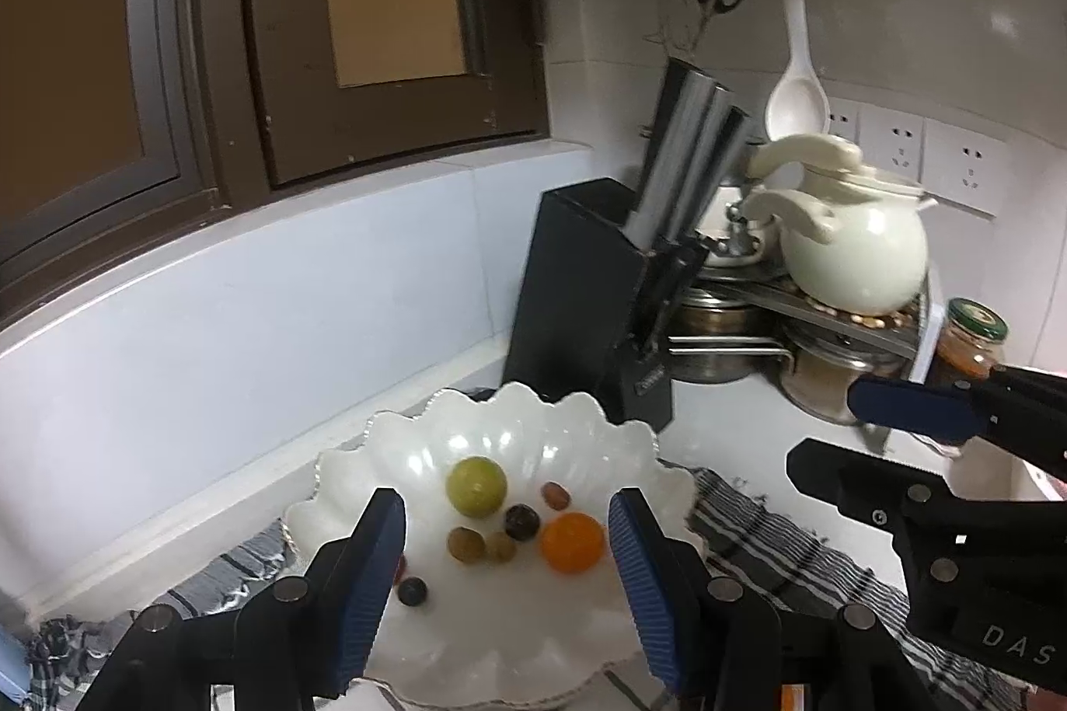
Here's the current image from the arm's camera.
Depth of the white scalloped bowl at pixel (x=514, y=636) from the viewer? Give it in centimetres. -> 28 centimetres
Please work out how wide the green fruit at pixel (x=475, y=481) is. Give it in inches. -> 2 inches
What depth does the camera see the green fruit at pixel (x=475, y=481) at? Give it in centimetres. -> 36 centimetres
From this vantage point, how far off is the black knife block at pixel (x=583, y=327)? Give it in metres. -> 0.38 metres
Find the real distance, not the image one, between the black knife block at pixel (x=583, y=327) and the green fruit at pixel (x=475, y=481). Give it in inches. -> 6 inches
